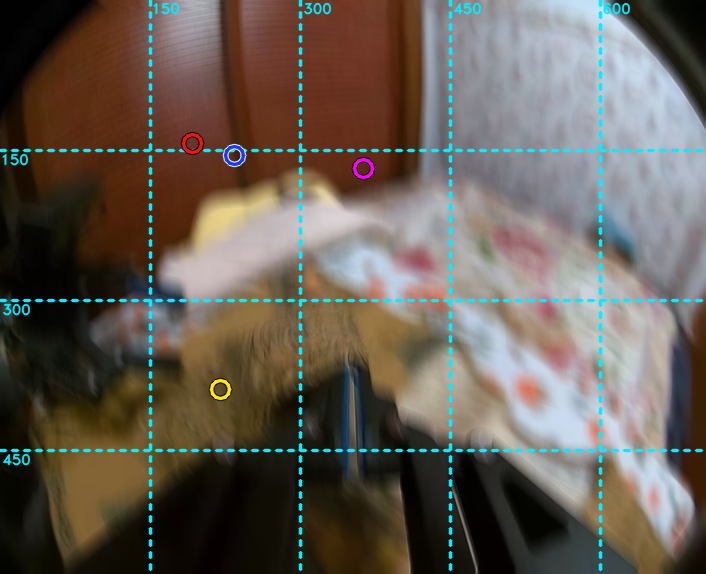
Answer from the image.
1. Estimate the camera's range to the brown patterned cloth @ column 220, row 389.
164 mm
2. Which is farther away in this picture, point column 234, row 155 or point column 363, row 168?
Point column 363, row 168
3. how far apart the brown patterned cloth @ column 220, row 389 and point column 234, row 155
736 mm
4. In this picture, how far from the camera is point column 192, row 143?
550 mm
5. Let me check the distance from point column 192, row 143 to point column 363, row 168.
667 mm
